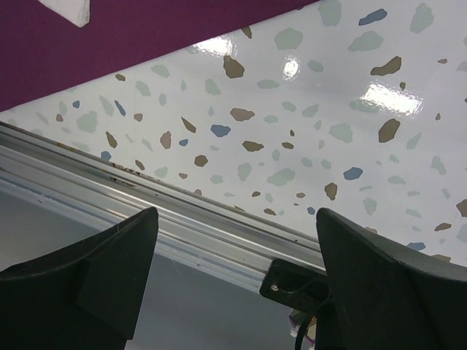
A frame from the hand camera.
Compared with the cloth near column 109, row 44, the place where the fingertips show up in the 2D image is lower.
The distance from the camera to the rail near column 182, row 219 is 34 cm.
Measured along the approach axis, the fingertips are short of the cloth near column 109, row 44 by 16 cm.
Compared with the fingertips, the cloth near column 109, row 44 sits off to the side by 11 cm to the left.
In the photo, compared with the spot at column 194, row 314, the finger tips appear higher.
